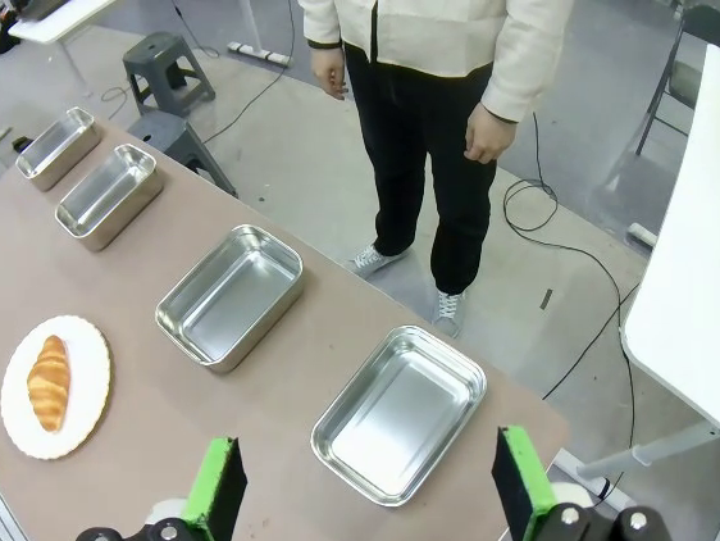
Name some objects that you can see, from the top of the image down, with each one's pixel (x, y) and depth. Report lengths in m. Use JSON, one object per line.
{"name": "white table", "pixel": [256, 50], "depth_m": 2.338}
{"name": "gray plastic stool", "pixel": [155, 58], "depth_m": 1.751}
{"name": "black cable", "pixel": [112, 94], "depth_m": 2.446}
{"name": "gray plastic stool", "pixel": [172, 135], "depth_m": 1.462}
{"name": "rectangular metal tray", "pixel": [58, 149], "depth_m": 0.835}
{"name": "rectangular metal tray", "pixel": [99, 208], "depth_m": 0.734}
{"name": "rectangular metal tray", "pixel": [222, 308], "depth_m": 0.624}
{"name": "white plate", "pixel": [89, 354], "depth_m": 0.602}
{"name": "croissant", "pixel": [49, 378], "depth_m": 0.560}
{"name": "rectangular metal tray", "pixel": [388, 428], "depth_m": 0.531}

